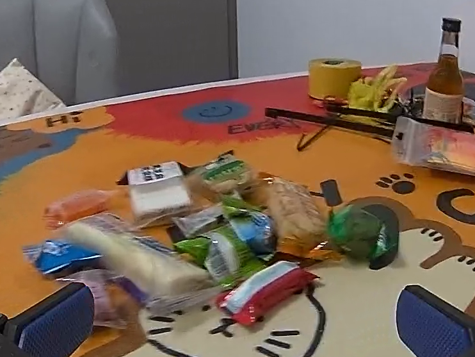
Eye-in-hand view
To find the green ball-shaped packet near (363,231) in a copy of this photo rotated 180 degrees, should you look on the right or left?
Left

If the arm reached for the image centre instead of the small brown bottle near (446,76), which way would it need to shift to reach the small brown bottle near (446,76), right or left?
Right

If the gripper were lined up over the small brown bottle near (446,76) but meant to reach the green ball-shaped packet near (363,231), which way should it shift in the image, left or right?
Left

In which direction, left or right, would the yellow tape roll travel across the frame if it were taken away from the middle?
Right

If you swept your gaze across the photo from one side edge to the other, which edge, right or left, should you start from to reach the yellow tape roll as early as possible?
Right

Trimming the picture strip by strip from its top, does the yellow tape roll survive longer than the red packet near (265,291)?
No

